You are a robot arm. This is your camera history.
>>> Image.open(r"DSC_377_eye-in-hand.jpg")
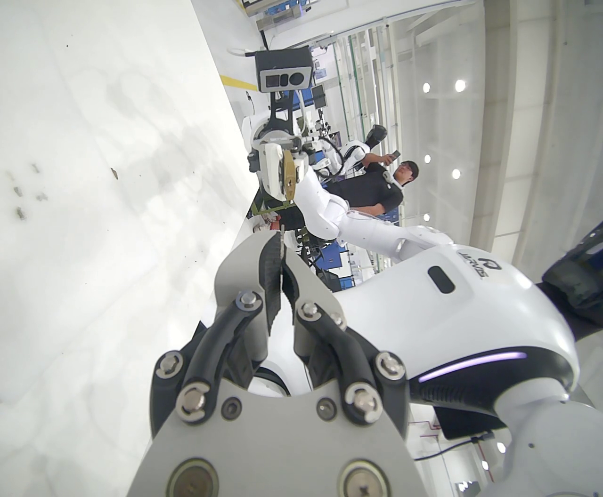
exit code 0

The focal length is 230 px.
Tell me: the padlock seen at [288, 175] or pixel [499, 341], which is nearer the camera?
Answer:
The padlock seen at [288, 175].
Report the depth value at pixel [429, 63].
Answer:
Approx. 3.982 m.
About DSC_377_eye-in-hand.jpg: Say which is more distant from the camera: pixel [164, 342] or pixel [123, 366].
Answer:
Pixel [164, 342].
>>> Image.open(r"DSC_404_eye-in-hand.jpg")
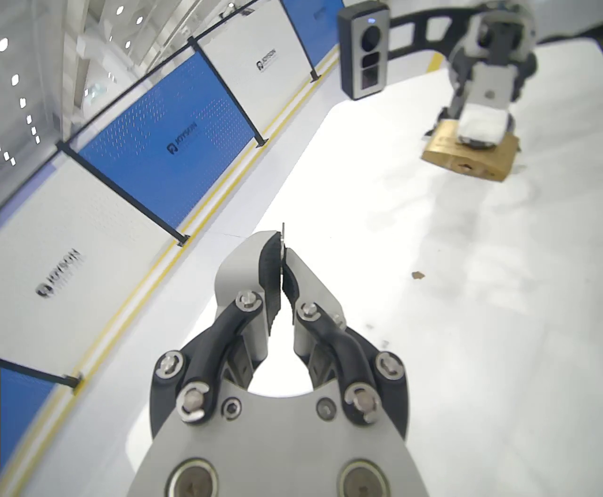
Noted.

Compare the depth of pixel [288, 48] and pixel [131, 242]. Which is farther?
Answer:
Pixel [288, 48].
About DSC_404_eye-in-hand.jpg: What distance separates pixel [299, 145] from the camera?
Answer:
Approx. 2.118 m.
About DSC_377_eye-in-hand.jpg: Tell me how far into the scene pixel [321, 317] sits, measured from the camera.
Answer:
Approx. 0.087 m.
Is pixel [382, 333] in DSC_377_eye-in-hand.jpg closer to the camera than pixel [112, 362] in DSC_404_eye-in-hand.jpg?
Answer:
Yes.
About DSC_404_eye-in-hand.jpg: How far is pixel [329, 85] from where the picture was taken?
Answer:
Approx. 2.625 m.
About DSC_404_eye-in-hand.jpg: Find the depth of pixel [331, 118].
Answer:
Approx. 0.655 m.
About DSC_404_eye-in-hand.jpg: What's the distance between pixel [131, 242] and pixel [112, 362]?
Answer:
Approx. 0.932 m.
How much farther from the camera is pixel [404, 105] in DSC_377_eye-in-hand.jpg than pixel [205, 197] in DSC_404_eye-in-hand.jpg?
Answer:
2.438 m.
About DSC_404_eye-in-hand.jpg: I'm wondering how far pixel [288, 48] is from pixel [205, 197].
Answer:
Approx. 2.101 m.
